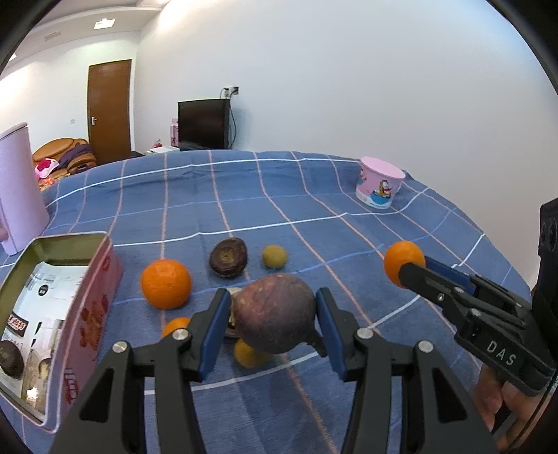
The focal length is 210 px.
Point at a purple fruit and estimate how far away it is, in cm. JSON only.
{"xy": [276, 314], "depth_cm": 9.6}
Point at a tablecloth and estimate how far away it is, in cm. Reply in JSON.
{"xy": [244, 196], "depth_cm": 36.7}
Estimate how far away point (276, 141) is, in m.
1.362
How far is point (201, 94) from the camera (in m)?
1.628
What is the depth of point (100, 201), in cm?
29.2
